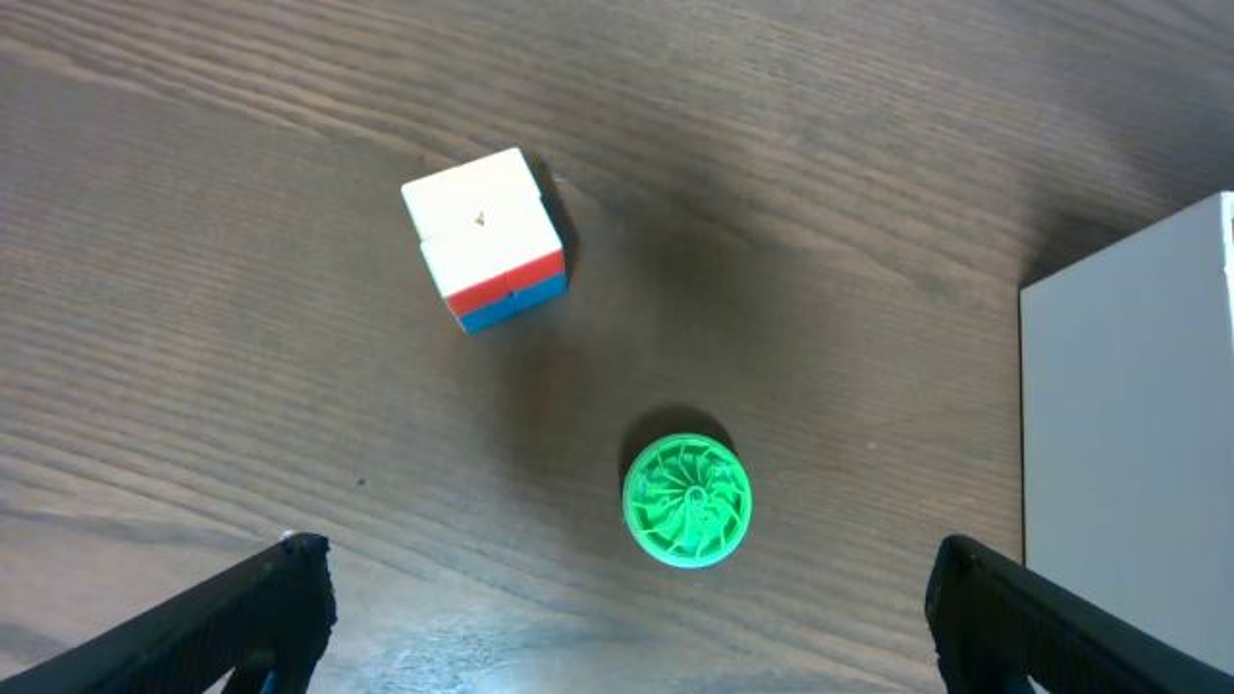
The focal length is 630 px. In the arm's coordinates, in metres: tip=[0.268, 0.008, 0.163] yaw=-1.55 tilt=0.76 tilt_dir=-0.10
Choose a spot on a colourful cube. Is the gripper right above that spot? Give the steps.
Colourful cube: pixel (490, 241)
Going straight down, the gripper lands at: (571, 549)
Error right in the image ≈ -0.036 m
Error up in the image ≈ 0.112 m
Image right, in the arm's axes = (cos(yaw), sin(yaw)) = (cos(-1.55), sin(-1.55)) = (0.021, -1.000)
Image up, in the arm's axes = (-sin(yaw), cos(yaw)) = (1.000, 0.021)
Move = error right · image right + error up · image up = -0.036 · (0.021, -1.000) + 0.112 · (1.000, 0.021) = (0.111, 0.038) m
Goal = tip + move = (0.268, 0.008) + (0.111, 0.038) = (0.379, 0.046) m
Distance to move = √(0.111² + 0.038²) = 0.117 m
Lined up (within 0.02 m)? 0.117 ≥ 0.02, so no
